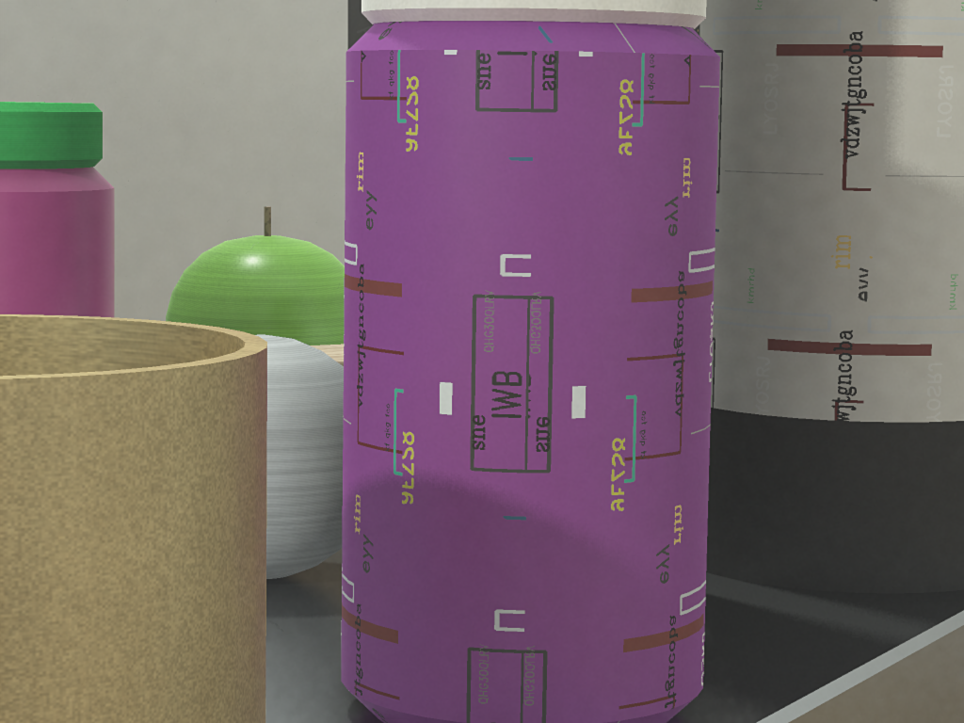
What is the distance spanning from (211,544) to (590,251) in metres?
0.116

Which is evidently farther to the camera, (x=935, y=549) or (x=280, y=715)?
(x=935, y=549)

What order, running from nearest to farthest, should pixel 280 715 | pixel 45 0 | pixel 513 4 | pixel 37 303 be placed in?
pixel 513 4
pixel 280 715
pixel 37 303
pixel 45 0

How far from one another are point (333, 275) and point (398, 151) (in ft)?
1.274

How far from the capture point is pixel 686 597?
1.308ft

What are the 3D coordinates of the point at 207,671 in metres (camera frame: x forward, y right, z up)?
(0.284, -0.034, -0.039)

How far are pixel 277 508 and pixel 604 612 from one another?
0.441 ft

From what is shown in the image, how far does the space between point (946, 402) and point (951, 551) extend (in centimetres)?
3.5

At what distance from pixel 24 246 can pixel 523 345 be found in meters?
0.174

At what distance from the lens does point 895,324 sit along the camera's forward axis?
1.693 ft

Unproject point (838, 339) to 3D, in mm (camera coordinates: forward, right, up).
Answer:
(518, 81, 5)

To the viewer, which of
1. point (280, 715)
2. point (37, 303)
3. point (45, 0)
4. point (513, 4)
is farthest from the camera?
point (45, 0)

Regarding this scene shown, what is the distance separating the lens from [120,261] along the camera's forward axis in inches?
154.52

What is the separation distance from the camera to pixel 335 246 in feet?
12.742

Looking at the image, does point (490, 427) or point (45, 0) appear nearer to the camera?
point (490, 427)

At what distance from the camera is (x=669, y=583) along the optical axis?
0.394 meters

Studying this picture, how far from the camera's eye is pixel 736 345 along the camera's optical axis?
53.1cm

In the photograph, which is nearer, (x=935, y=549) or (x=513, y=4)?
(x=513, y=4)

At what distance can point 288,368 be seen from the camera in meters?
0.510

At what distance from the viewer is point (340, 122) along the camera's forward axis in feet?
12.661

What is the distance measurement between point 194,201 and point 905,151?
3.447 m

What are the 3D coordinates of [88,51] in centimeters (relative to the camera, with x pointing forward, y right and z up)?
(389.0, -67.5, 53.3)

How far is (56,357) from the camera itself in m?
0.336
